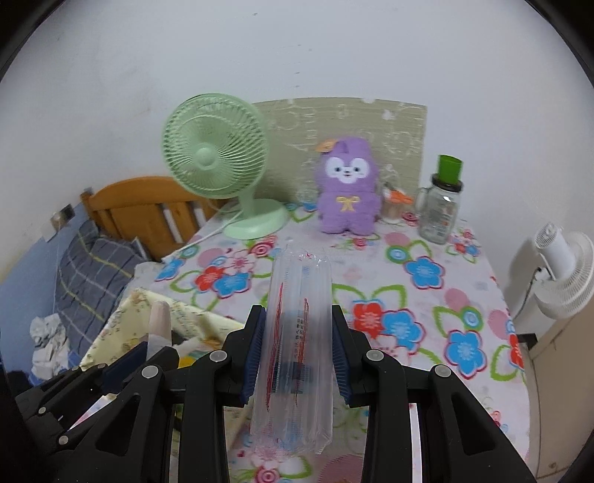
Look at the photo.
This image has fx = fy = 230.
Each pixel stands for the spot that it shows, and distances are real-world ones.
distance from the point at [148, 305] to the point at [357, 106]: 56.8 cm.
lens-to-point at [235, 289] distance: 39.4 cm.
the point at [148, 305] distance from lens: 28.0 cm.
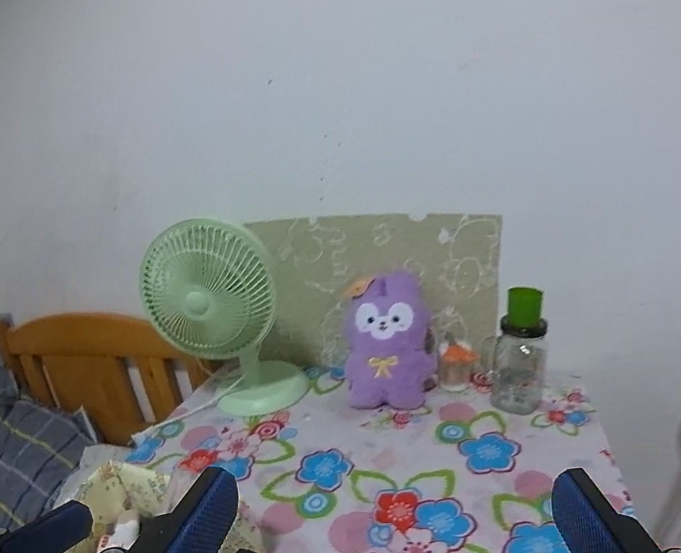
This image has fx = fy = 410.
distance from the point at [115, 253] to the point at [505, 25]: 90.4 cm.
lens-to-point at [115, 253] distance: 86.4 cm.
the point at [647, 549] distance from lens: 5.4 cm.
